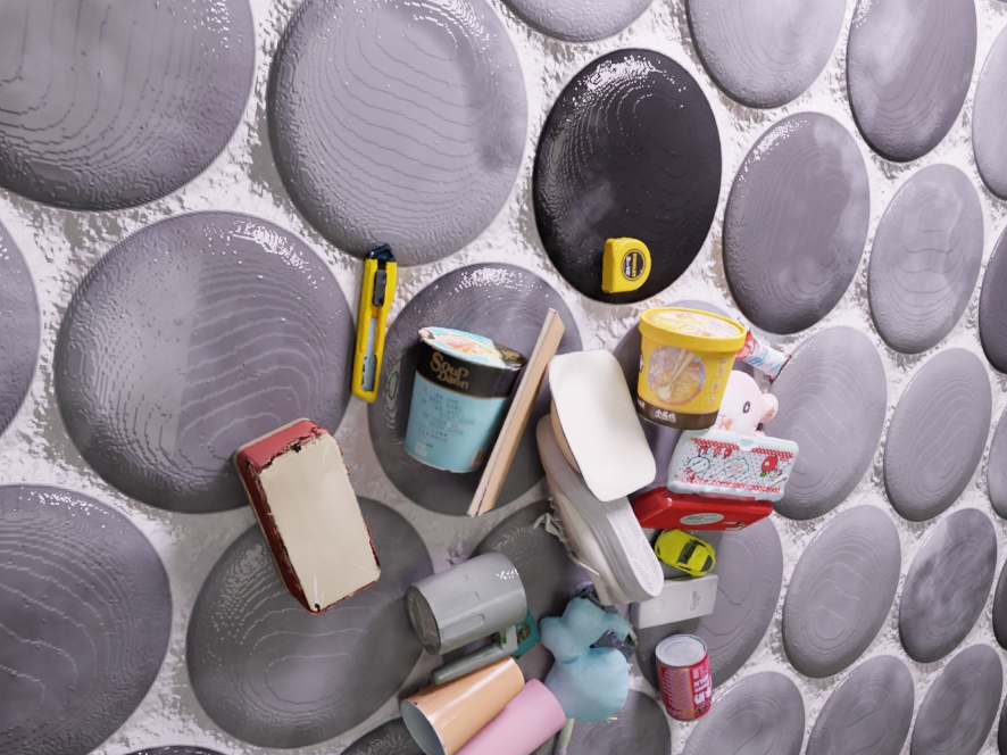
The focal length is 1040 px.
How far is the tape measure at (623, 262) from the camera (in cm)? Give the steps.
Opposite edges: (625, 237), (625, 293)
Real size across the view ~ 6.1 cm
Size in the image = 293 - 237 = 56 px
Depth = focal length * real size / size in the image = 1040 * 6.1 / 56 = 113.3 cm
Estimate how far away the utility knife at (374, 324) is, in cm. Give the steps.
Opposite edges: (383, 246), (364, 400)
Real size across the view ~ 14.8 cm
Size in the image = sqrt((383 - 364)**2 + (400 - 246)**2) = 155 px
Depth = focal length * real size / size in the image = 1040 * 14.8 / 155 = 99.3 cm
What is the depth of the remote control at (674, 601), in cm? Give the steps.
Opposite edges: (631, 609), (717, 592)
Real size across the view ~ 11.1 cm
Size in the image = sqrt((717 - 631)**2 + (609 - 592)**2) = 88 px
Depth = focal length * real size / size in the image = 1040 * 11.1 / 88 = 131.2 cm
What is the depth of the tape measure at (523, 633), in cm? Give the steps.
Opposite edges: (529, 608), (520, 657)
Real size across the view ~ 5.6 cm
Size in the image = sqrt((529 - 520)**2 + (657 - 608)**2) = 50 px
Depth = focal length * real size / size in the image = 1040 * 5.6 / 50 = 116.5 cm
